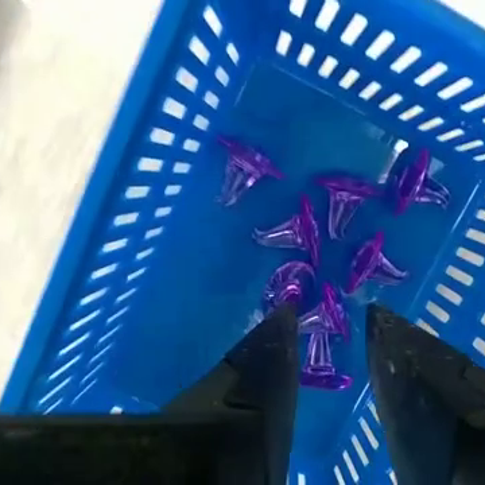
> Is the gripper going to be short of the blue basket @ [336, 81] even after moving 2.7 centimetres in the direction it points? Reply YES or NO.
YES
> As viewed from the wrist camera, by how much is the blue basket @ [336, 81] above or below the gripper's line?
up 5.7 centimetres
